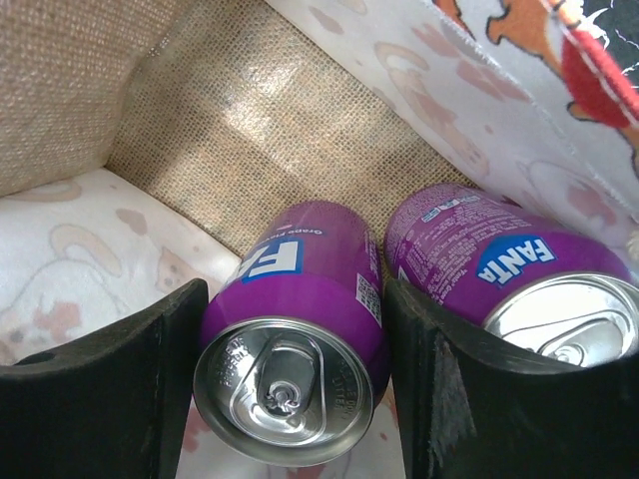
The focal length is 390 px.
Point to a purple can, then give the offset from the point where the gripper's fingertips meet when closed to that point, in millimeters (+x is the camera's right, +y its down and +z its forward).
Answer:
(301,309), offset (3, 1, -46)

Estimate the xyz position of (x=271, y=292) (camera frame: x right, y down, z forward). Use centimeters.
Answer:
(-1.4, 1.4, 11.0)

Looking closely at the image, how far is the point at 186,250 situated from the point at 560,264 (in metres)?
0.160

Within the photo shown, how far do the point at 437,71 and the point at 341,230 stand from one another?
72 mm

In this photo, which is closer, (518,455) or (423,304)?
(518,455)

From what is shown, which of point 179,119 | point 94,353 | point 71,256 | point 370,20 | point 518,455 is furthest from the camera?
point 179,119

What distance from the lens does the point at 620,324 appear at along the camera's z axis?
10.0 cm

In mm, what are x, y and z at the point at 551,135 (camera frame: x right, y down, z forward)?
(54, -25, 91)

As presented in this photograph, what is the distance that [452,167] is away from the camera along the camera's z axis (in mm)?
199

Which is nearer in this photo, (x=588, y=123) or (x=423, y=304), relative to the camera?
(x=588, y=123)

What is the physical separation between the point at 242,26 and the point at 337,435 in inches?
7.15

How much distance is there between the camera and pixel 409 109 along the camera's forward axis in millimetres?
170

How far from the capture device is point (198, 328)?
0.307ft

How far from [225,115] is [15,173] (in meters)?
0.098

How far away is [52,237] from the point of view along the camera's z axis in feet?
0.451

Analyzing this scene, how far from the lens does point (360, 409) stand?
108mm

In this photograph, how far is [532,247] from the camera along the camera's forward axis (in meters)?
0.107

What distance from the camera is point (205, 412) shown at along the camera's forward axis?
0.088m
